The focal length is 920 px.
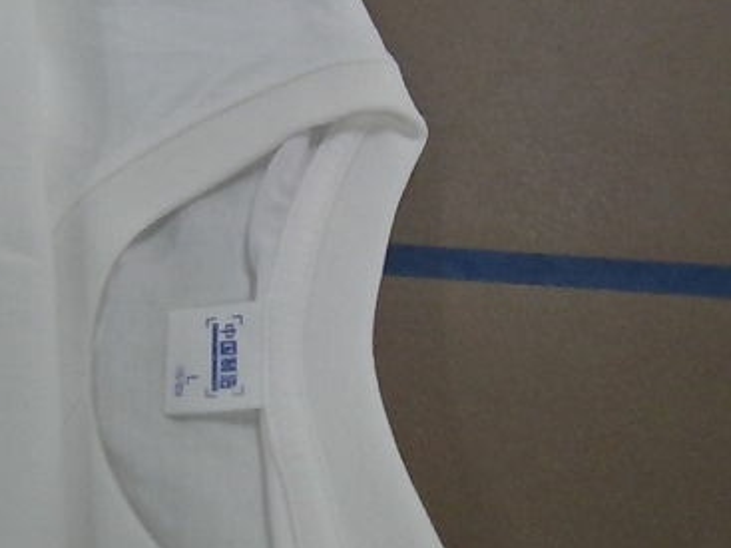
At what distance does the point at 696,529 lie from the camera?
22.7 centimetres

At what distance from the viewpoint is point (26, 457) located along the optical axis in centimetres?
21.3

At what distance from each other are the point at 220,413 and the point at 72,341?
0.043 m

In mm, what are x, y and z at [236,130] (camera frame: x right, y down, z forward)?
(-34, -38, 247)

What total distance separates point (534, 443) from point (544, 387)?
0.016 metres

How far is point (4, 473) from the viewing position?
21.1 cm

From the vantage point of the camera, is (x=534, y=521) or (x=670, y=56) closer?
(x=534, y=521)

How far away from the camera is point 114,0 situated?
271 mm

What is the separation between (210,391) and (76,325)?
0.040 m

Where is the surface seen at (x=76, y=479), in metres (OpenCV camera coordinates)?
(-0.069, 0.049, 0.215)

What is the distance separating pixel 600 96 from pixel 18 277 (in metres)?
0.176

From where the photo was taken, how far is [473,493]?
226mm

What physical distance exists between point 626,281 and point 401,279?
62 mm

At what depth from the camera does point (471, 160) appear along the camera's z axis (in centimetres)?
27.1

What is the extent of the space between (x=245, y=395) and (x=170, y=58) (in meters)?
0.101

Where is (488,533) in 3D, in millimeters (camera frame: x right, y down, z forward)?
(30, 63, 222)

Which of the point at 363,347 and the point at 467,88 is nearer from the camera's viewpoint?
the point at 363,347

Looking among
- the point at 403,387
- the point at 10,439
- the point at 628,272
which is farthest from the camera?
the point at 628,272

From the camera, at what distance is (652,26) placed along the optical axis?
0.299 meters

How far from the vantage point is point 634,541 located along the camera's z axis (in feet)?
0.736

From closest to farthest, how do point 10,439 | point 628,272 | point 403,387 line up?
point 10,439 → point 403,387 → point 628,272

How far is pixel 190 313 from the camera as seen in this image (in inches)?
9.16

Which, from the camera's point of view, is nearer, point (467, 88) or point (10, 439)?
point (10, 439)
